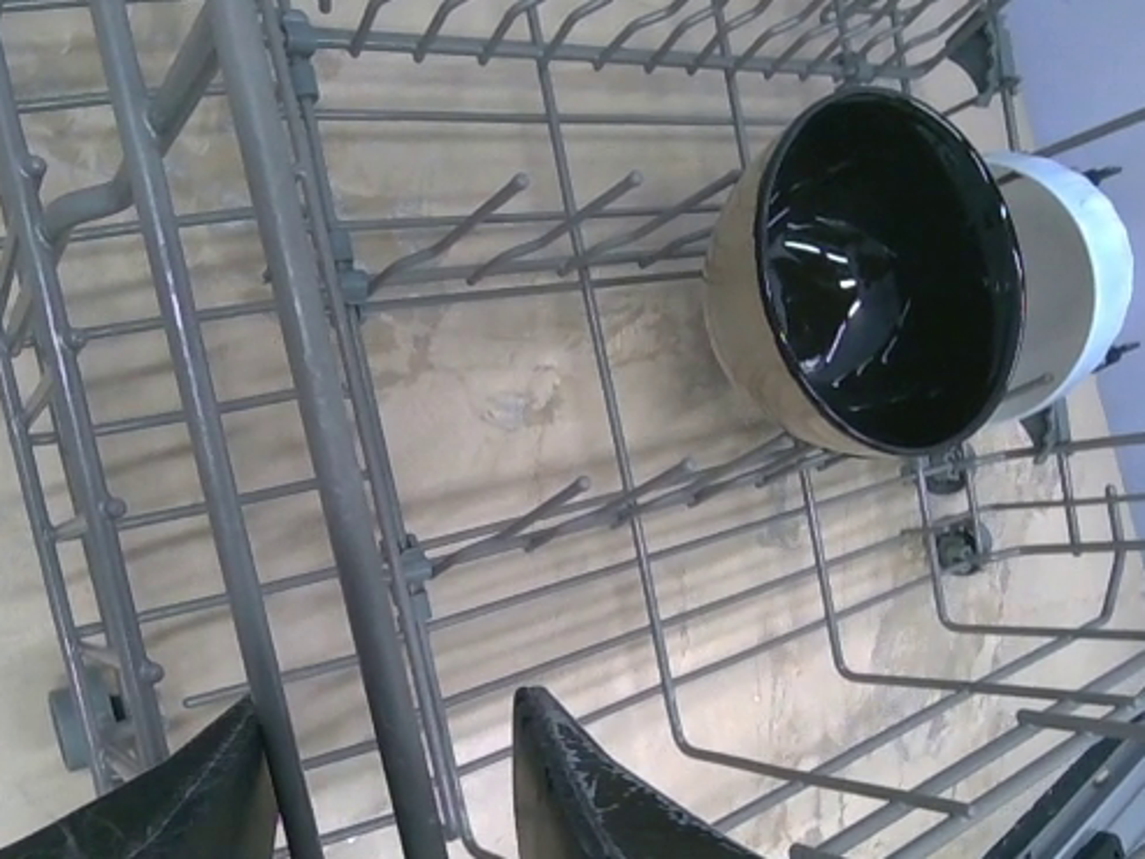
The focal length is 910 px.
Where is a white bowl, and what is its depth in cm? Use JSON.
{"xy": [1071, 233], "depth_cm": 34.3}
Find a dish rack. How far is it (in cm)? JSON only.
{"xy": [463, 576], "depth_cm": 37.3}
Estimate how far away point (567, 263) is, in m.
0.41
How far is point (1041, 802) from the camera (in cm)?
58.3
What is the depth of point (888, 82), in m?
0.54
